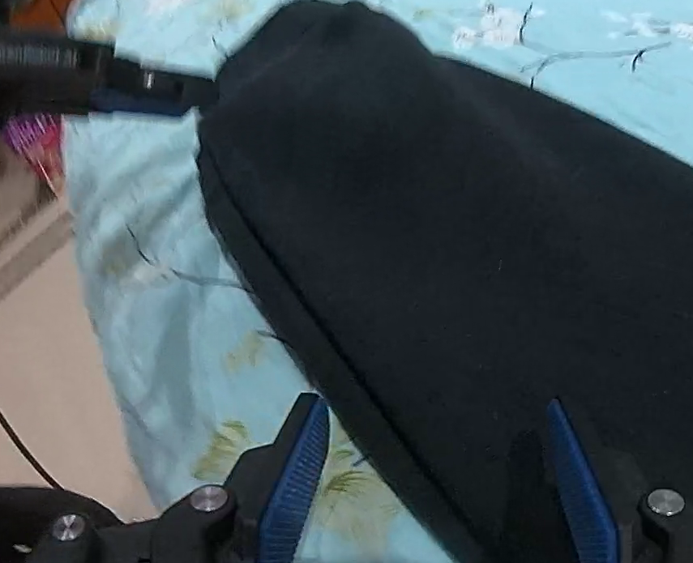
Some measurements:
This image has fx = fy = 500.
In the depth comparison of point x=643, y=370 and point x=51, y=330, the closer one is point x=643, y=370.
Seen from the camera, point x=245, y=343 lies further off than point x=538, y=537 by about 0.085 m.
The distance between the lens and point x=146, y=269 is 0.252 m.
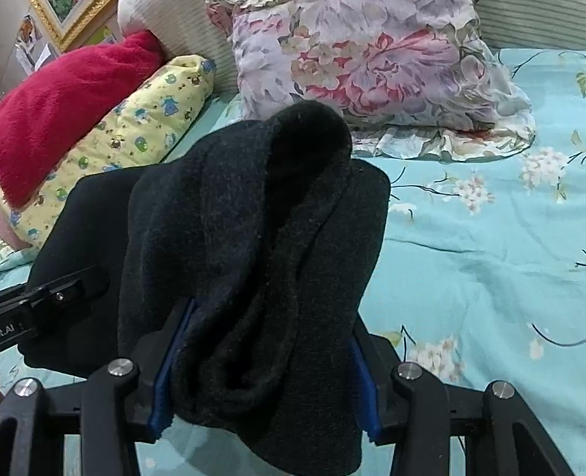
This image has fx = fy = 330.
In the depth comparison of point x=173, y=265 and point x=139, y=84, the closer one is point x=173, y=265.
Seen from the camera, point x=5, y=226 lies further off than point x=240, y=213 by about 0.451 m.
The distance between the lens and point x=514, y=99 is 0.306 m.
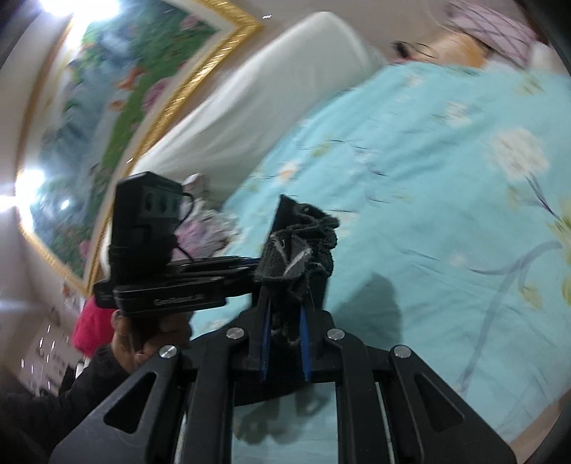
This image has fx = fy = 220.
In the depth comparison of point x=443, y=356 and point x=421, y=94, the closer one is point x=443, y=356.
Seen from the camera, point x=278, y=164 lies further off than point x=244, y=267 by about 0.438 m.
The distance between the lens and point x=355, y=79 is 0.527 m.
